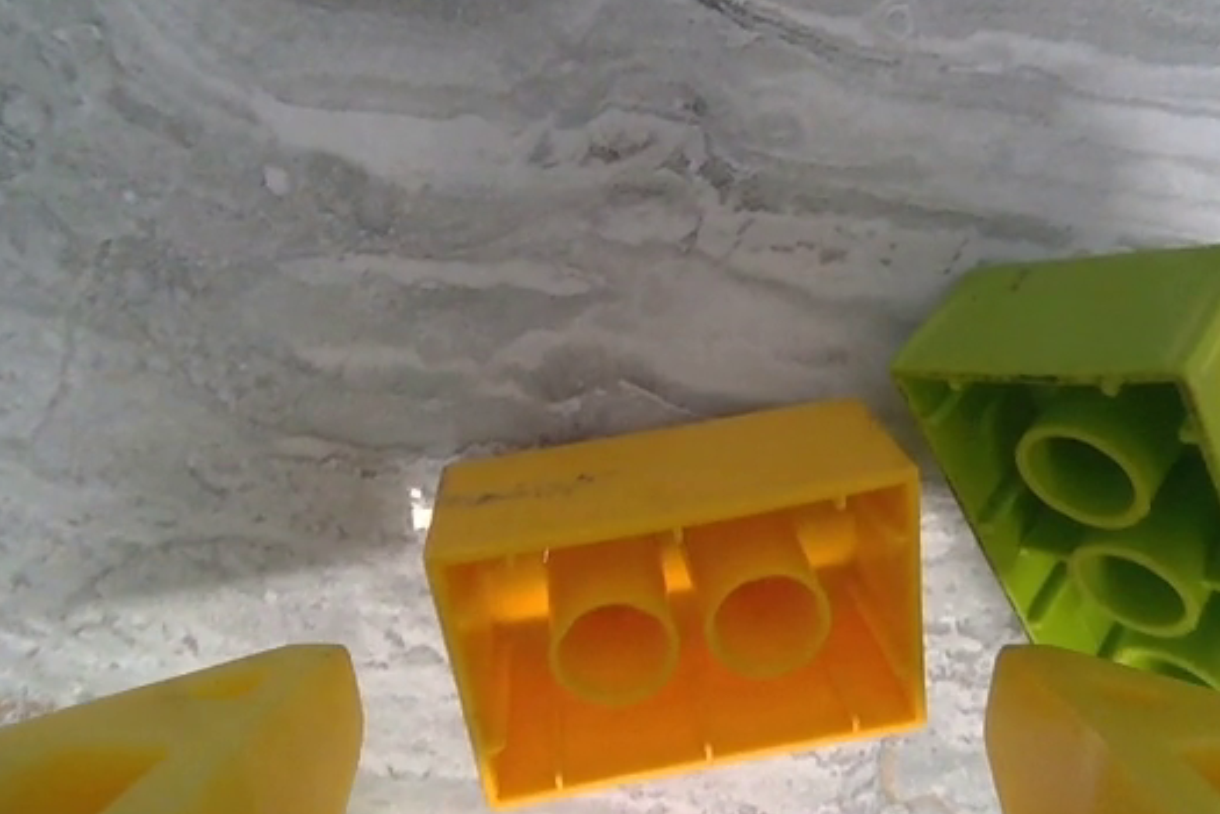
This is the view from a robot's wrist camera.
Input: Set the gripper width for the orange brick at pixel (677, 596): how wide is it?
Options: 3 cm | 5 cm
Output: 5 cm
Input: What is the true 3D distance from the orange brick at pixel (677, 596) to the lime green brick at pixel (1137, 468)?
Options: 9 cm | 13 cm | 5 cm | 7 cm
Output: 5 cm
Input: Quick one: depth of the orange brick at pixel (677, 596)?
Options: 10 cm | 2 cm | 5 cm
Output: 10 cm
